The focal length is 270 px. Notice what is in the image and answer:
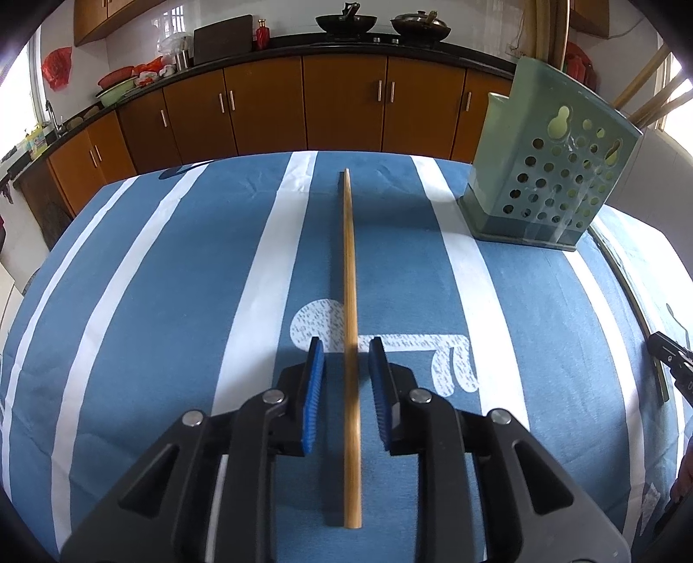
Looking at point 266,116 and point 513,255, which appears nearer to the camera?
point 513,255

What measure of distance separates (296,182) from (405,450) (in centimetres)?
22.8

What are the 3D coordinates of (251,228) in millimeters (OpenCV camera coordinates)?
(-71, -41, 191)

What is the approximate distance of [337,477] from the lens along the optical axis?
0.302 ft

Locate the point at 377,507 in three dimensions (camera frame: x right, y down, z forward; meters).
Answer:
(0.014, 0.095, 0.083)

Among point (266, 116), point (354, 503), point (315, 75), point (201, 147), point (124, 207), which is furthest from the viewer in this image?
point (201, 147)

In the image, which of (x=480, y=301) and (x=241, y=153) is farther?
(x=241, y=153)

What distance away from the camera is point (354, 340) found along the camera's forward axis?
5.14 inches

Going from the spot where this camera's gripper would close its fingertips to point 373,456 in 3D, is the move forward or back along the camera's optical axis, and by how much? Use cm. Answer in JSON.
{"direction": "back", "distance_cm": 3.2}

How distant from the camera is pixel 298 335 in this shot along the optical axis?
0.137 meters

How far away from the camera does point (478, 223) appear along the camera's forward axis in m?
0.190

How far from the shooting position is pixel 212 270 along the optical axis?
0.540 feet

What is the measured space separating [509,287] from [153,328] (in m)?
0.237

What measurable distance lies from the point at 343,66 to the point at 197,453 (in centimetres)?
131.3

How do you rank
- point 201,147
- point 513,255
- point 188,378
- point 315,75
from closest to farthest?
point 188,378 → point 513,255 → point 315,75 → point 201,147

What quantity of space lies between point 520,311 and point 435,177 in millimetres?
162

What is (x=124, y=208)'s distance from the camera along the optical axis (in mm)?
223

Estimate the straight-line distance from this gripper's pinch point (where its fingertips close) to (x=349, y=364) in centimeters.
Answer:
0.9

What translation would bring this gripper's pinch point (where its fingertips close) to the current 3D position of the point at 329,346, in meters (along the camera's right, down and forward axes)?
(-0.008, -0.002, 0.003)

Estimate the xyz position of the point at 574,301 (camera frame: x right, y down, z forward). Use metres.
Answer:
(0.179, 0.014, 0.151)

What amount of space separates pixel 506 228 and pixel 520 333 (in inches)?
3.48

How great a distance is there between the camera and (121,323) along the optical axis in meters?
0.134

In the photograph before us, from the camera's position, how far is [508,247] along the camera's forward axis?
0.609 feet

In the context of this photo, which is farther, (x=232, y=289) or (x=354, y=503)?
(x=232, y=289)

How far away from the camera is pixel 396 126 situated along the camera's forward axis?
3.720 feet

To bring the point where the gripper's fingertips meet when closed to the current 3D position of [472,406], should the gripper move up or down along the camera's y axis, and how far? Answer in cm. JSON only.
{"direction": "down", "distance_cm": 2.7}
